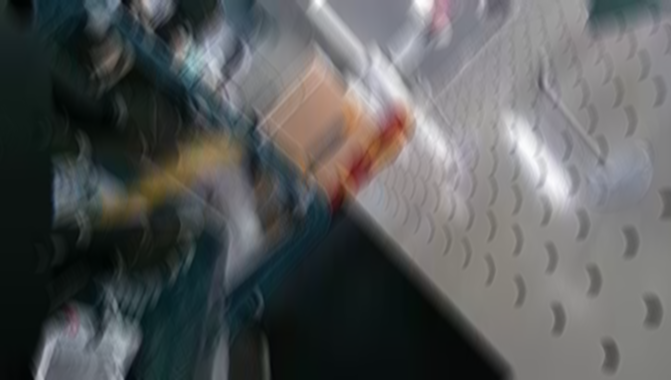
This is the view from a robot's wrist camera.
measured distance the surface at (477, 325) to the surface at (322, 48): 474.5 cm
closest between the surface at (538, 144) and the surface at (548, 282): The surface at (548, 282)
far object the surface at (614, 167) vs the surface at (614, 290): The surface at (614, 167)
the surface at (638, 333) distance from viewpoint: 16.1 cm
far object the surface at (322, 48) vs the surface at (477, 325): The surface at (322, 48)
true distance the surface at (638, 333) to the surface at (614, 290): 2.4 cm
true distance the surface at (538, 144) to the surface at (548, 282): 13.7 cm
